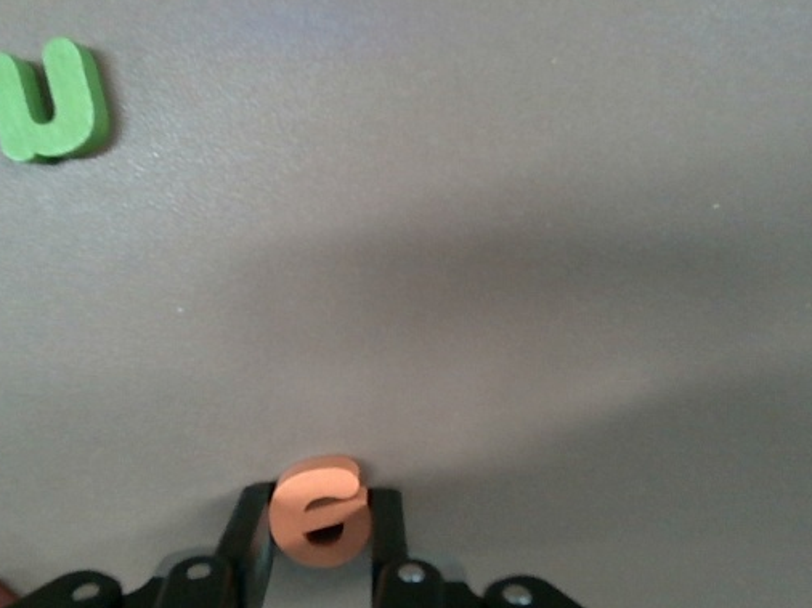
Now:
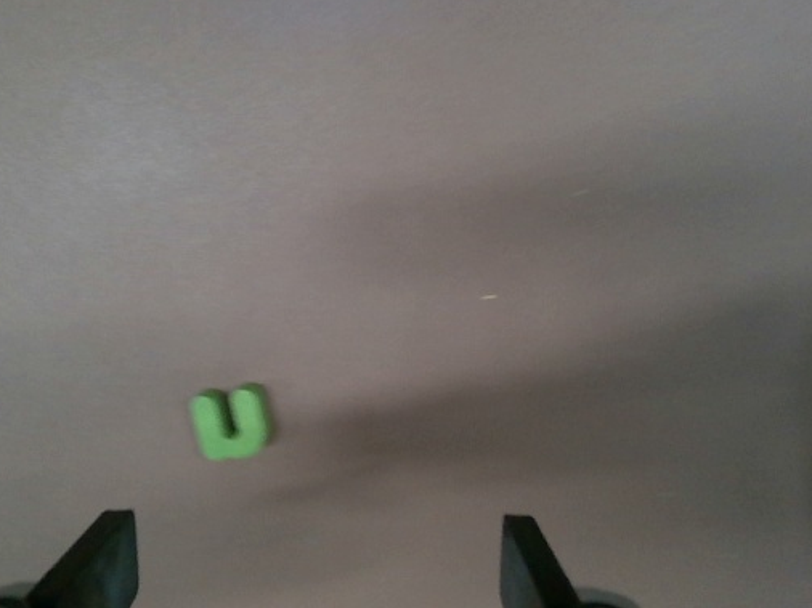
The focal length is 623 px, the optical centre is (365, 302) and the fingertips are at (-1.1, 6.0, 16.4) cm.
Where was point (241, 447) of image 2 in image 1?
[59, 134]
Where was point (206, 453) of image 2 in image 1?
[2, 139]
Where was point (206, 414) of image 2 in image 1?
[5, 81]
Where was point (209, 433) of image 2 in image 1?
[8, 110]
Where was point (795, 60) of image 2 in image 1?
out of view
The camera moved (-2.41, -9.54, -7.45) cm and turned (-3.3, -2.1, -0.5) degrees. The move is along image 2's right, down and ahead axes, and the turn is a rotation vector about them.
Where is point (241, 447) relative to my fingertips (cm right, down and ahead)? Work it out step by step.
Same point in image 1: (59, 134)
Lens distortion: small
With the camera's turn undone = (59, 134) rotated by (3.3, 2.1, 0.5) degrees = (83, 96)
Disparity in y = 96 − 447 = -351 px
Pixels from centre = 96 − 302 = -206 px
Depth = (focal length × move down − pixels from centre × move ahead) ÷ disparity = (623 × (-9.54) − (-206) × (-7.45)) ÷ (-351) = (-5943.42 − 1534.7) ÷ (-351) = -7478.12 ÷ (-351) = 21.3 cm
Right of the camera = (x − centre x) × depth ÷ focal length = (241 − 365) × 21.3 ÷ 623 = -4.2 cm
Down from the camera = (y − centre y) × depth ÷ focal length = (447 − 302) × 21.3 ÷ 623 = 5.0 cm
Offset = (right, down, depth) − fingertips = (-4.2, 5.0, 21.3) − (-1.1, 6.0, 16.4) = (-3.1, -1.0, 4.9) cm
Between the fingers? no
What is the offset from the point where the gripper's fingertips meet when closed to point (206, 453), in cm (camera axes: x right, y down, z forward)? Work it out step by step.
Same point in image 1: (2, 139)
Lens distortion: small
With the camera's turn undone = (2, 139) rotated by (3.3, 2.1, 0.5) degrees = (28, 101)
Disparity in y = 101 − 453 = -352 px
Pixels from centre = 101 − 302 = -201 px
Depth = (focal length × move down − pixels from centre × move ahead) ÷ disparity = (623 × (-9.54) − (-201) × (-7.45)) ÷ (-352) = (-5943.42 − 1497.45) ÷ (-352) = -7440.87 ÷ (-352) = 21.1 cm
Right of the camera = (x − centre x) × depth ÷ focal length = (206 − 365) × 21.1 ÷ 623 = -5.4 cm
Down from the camera = (y − centre y) × depth ÷ focal length = (453 − 302) × 21.1 ÷ 623 = 5.1 cm
Offset = (right, down, depth) − fingertips = (-5.4, 5.1, 21.1) − (-1.1, 6.0, 16.4) = (-4.3, -0.9, 4.7) cm
Between the fingers? no
